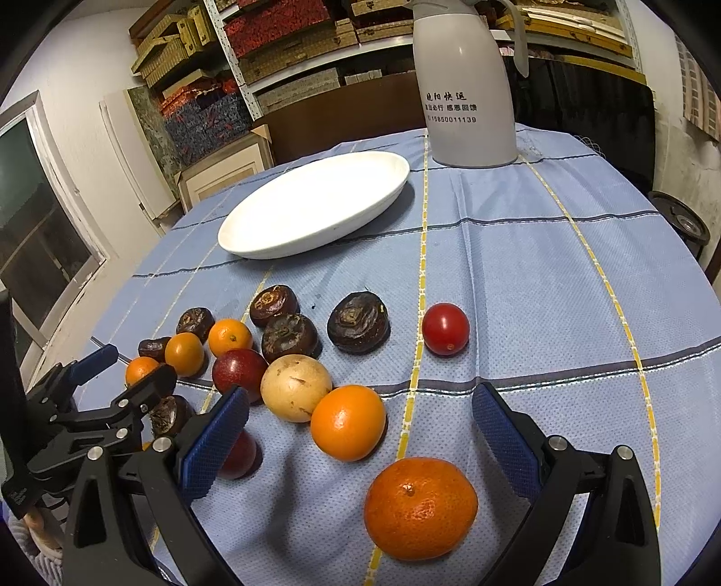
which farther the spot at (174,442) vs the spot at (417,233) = the spot at (417,233)
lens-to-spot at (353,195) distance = 339 mm
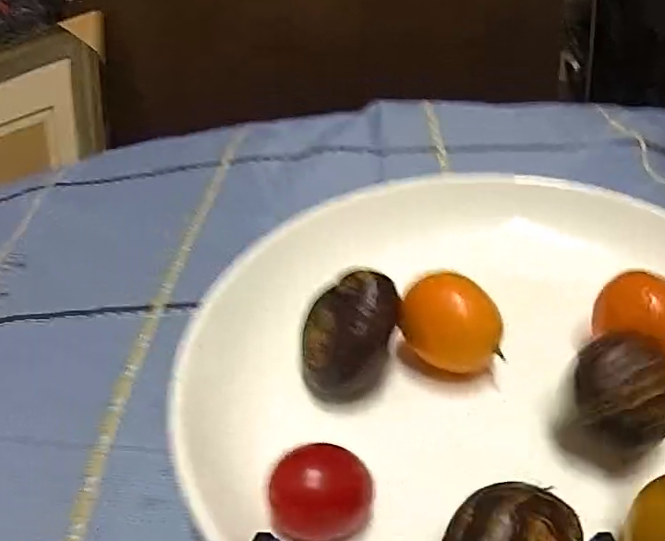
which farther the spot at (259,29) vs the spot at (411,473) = the spot at (259,29)
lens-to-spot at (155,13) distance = 914 mm
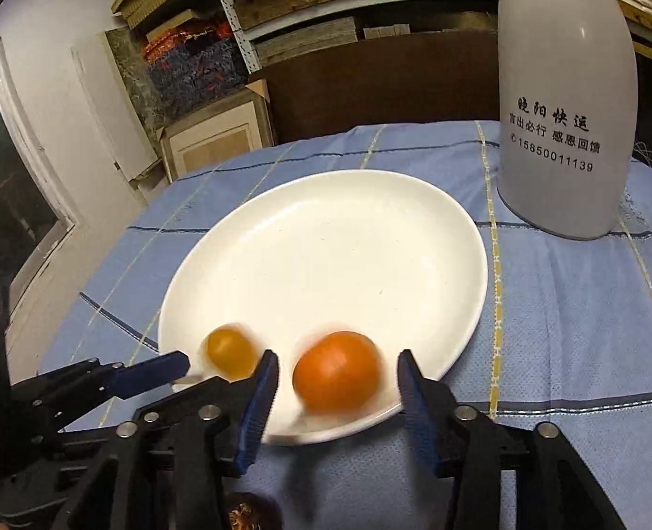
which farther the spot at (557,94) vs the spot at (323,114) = the spot at (323,114)
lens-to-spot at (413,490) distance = 114 mm
